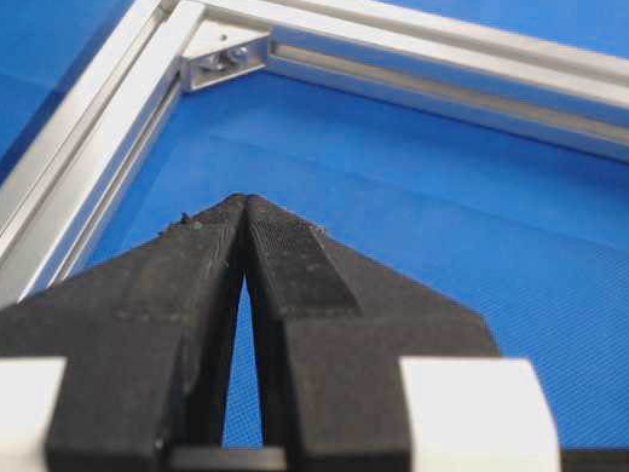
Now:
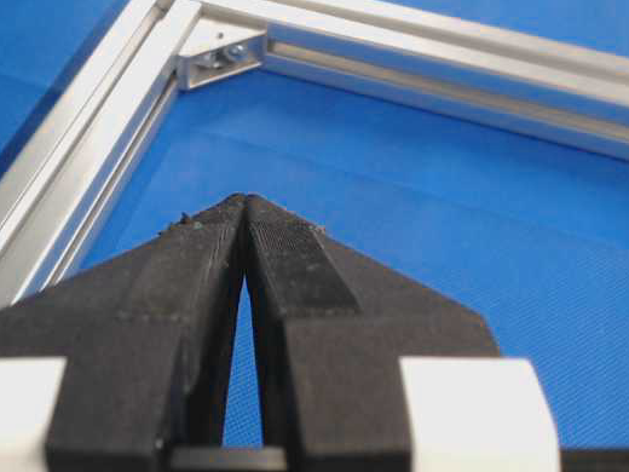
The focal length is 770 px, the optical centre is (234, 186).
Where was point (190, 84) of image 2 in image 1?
[193, 85]
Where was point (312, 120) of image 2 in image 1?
[314, 121]
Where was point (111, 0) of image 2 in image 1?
[114, 1]
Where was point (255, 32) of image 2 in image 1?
[259, 34]
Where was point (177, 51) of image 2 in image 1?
[180, 53]
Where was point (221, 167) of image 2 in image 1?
[224, 168]
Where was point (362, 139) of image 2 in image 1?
[363, 140]
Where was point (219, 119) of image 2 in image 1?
[221, 120]
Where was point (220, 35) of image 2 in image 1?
[224, 37]
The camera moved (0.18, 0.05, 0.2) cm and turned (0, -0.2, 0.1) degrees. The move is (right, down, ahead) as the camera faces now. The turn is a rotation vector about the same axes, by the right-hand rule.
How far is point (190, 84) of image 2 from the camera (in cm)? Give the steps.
Match in image 1: (193, 85)
Lens distortion: small
Corrected for the turn = (193, 85) rotated by (0, 0.2, -0.1) degrees = (196, 85)
Disparity in x = 196 − 190 = 6 px, too small to triangulate
Depth ≈ 30.6 cm
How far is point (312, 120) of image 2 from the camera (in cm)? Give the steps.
Match in image 1: (314, 121)
Lens distortion: small
Corrected for the turn = (314, 121) rotated by (0, 0.2, -0.1) degrees = (317, 121)
Disparity in x = 317 − 312 = 5 px, too small to triangulate
Depth ≈ 31.0 cm
